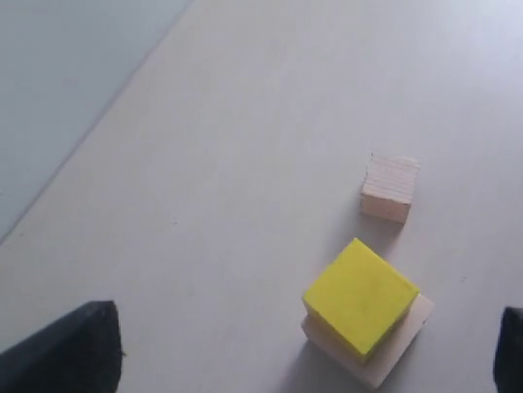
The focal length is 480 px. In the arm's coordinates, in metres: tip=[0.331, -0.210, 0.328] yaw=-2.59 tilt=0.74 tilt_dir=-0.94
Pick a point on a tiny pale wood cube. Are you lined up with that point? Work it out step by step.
Tiny pale wood cube: at (387, 190)
Going straight down, the gripper lands at: (338, 387)
Offset right in the image ≈ 0.053 m
Offset up in the image ≈ 0.178 m
Image right, in the arm's axes = (cos(yaw), sin(yaw)) = (cos(-2.59), sin(-2.59)) = (-0.852, -0.524)
Image up, in the arm's axes = (-sin(yaw), cos(yaw)) = (0.524, -0.852)
Move = offset right · image right + offset up · image up = 0.053 · (-0.852, -0.524) + 0.178 · (0.524, -0.852) = (0.048, -0.179) m
New position = tip + move = (0.331, -0.210) + (0.048, -0.179) = (0.379, -0.389) m
Distance to move = √(0.048² + (-0.179)²) = 0.185 m
Lined up (within 0.02 m)? 0.185 ≥ 0.02, so no
